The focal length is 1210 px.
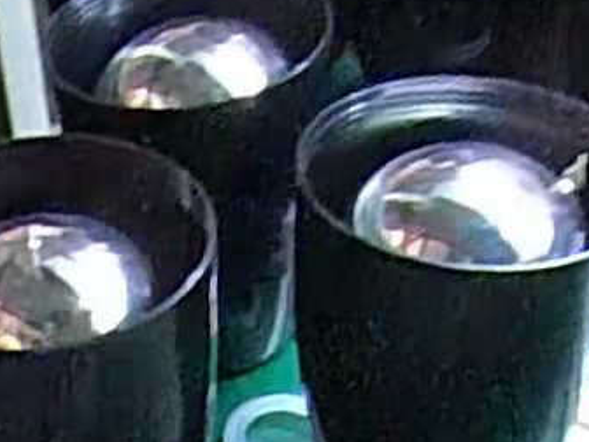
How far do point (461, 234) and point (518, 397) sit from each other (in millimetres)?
70

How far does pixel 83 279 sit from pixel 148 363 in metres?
0.043

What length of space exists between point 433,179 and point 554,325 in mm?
74

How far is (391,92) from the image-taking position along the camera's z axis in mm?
512

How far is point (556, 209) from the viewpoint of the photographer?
47.9cm

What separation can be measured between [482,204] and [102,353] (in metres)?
0.168

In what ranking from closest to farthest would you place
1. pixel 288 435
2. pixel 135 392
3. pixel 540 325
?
pixel 135 392, pixel 540 325, pixel 288 435

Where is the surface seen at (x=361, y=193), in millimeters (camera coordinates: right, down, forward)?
(26, -11, 484)

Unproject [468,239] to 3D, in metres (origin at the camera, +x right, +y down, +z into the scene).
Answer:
(0.068, 0.007, 0.484)

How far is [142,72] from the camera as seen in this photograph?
55.4 centimetres

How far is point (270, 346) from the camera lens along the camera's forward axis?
629mm

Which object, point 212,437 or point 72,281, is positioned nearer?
point 72,281

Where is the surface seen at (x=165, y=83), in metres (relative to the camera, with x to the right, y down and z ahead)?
(-0.059, -0.063, 0.553)

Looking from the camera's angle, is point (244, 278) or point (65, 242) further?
point (244, 278)

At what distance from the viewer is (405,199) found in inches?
19.11

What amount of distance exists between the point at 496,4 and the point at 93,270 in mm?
355

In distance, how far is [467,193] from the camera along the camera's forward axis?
0.484 meters

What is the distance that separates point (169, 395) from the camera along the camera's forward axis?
442mm

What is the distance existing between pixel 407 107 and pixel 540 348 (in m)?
0.116

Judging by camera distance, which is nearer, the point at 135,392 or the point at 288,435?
the point at 135,392

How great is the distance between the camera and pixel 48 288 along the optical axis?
0.433 m

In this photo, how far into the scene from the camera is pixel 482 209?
0.481 metres

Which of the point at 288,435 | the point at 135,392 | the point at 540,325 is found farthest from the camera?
the point at 288,435
